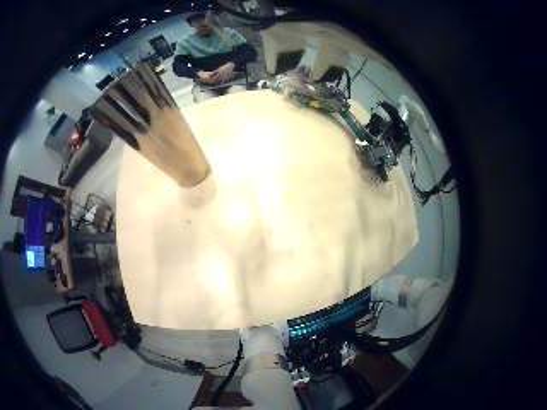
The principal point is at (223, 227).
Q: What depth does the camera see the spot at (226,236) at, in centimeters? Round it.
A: Looks like 30 centimeters.
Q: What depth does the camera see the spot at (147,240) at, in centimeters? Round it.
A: Looks like 33 centimeters.
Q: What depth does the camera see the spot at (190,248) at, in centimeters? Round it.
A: Looks like 31 centimeters.
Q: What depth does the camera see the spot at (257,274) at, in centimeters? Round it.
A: Looks like 28 centimeters.
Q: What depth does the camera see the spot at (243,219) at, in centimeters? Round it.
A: Looks like 30 centimeters.
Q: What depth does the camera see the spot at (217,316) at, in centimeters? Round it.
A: Looks like 28 centimeters.
